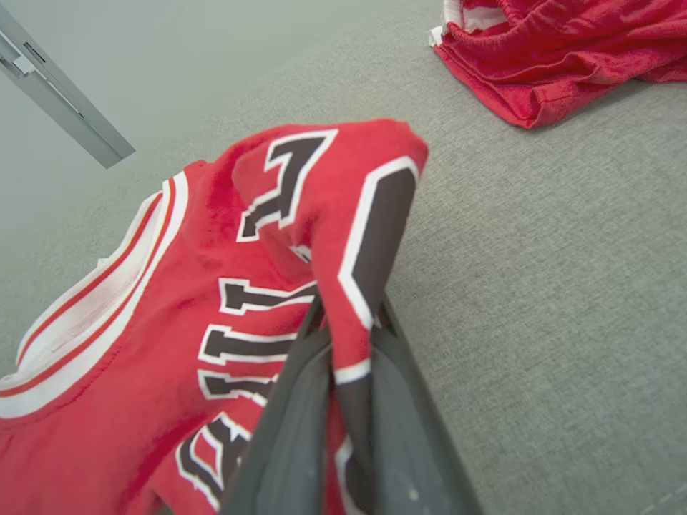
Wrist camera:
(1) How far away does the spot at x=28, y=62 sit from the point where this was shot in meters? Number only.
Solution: 0.546
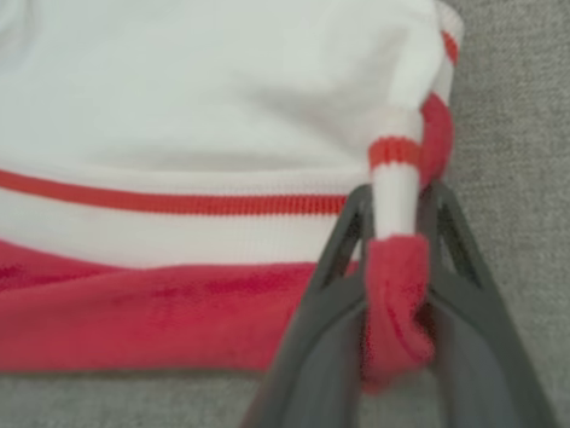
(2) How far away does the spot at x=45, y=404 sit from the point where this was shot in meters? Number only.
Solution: 0.133
